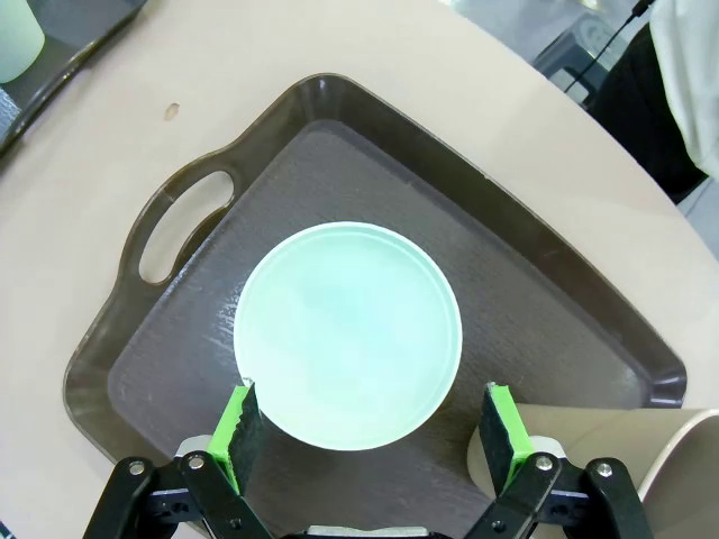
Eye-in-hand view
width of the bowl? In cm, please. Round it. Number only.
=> 11
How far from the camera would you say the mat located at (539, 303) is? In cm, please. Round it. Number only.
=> 26
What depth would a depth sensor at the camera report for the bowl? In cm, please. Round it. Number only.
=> 22
